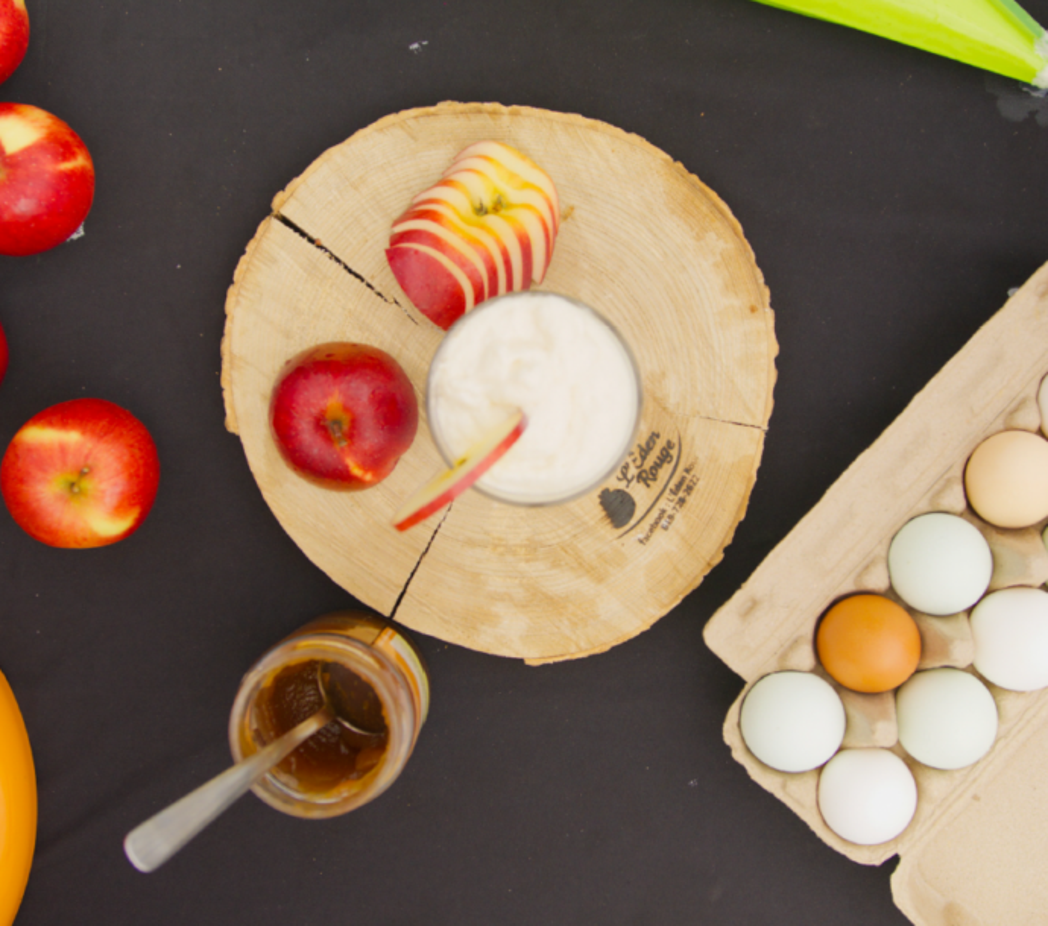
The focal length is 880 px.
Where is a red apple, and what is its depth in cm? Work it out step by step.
Position in the image: (476, 233)
Endpoints: (410, 299), (539, 167)
Apparent size = √((539 − 410)² + (299 − 167)²) = 185 px
Physical size ≈ 8.1 cm
Depth = focal length × physical size ÷ apparent size = 880 × 8.1 ÷ 185 = 38.5 cm
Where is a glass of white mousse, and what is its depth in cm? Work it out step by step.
Position in the image: (541, 386)
Endpoints: (454, 324), (617, 465)
Apparent size = √((617 − 454)² + (465 − 324)²) = 216 px
Physical size ≈ 8.8 cm
Depth = focal length × physical size ÷ apparent size = 880 × 8.8 ÷ 216 = 35.9 cm
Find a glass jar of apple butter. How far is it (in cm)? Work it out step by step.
Position in the image: (362, 696)
Endpoints: (271, 805), (392, 624)
Apparent size = √((392 − 271)² + (805 − 624)²) = 218 px
Physical size ≈ 9.6 cm
Depth = focal length × physical size ÷ apparent size = 880 × 9.6 ÷ 218 = 38.8 cm
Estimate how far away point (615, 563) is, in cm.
41.9
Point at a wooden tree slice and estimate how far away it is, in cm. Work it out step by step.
Position in the image: (596, 263)
Endpoints: (322, 158), (691, 586)
Apparent size = √((691 − 322)² + (586 − 158)²) = 565 px
Physical size ≈ 26.5 cm
Depth = focal length × physical size ÷ apparent size = 880 × 26.5 ÷ 565 = 41.3 cm
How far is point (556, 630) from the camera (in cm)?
42.2
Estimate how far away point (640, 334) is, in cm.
41.0
